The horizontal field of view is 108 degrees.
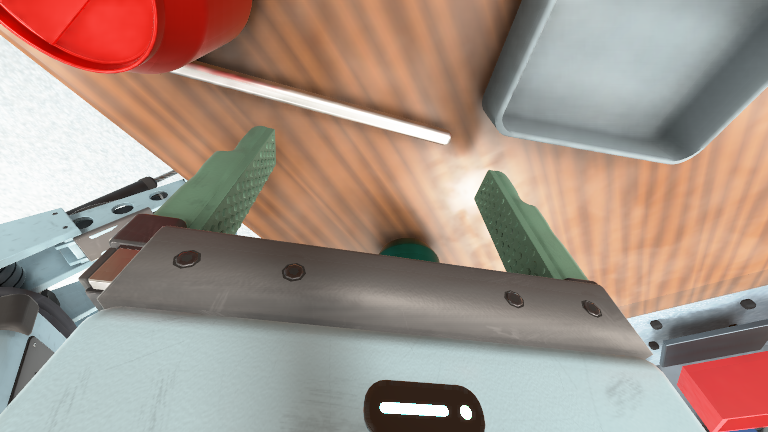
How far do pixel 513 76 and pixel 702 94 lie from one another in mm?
109

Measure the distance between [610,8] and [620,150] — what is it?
6.3 cm

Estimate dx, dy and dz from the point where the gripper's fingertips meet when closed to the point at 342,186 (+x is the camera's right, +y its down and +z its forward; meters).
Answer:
(-0.027, 0.007, 0.035)

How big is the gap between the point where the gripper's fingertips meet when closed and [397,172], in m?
0.030

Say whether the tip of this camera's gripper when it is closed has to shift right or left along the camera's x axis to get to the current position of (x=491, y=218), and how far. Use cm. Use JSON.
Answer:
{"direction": "right", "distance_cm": 5.4}

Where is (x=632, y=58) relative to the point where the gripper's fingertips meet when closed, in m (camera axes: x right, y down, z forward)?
(0.119, -0.049, -0.015)

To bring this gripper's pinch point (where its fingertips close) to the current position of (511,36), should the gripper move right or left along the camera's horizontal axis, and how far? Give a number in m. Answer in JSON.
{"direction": "right", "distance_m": 0.056}

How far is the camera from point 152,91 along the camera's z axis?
0.144 metres

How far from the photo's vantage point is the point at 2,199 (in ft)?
4.224

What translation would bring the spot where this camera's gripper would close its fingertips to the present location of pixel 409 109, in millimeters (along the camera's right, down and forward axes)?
(14, -31, 2)

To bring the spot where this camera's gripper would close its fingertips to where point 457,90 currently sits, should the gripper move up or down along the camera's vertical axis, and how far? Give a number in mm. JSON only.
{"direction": "up", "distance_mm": 39}

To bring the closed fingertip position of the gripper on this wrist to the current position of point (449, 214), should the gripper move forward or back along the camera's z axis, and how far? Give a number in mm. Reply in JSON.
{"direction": "forward", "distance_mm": 53}

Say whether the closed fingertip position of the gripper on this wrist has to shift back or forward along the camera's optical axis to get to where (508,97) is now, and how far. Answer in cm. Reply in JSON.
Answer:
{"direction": "back", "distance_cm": 2.8}

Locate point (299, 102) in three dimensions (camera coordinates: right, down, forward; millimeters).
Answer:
(-42, -57, 141)

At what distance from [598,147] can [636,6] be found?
59mm

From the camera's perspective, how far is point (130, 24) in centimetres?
7.2

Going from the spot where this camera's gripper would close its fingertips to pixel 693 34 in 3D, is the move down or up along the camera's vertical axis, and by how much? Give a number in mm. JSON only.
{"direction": "up", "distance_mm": 57}

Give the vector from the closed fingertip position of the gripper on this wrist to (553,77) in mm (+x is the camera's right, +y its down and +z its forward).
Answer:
(84, -42, -10)

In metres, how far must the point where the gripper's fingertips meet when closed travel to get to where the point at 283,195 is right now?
0.079

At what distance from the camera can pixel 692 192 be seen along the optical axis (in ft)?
0.638
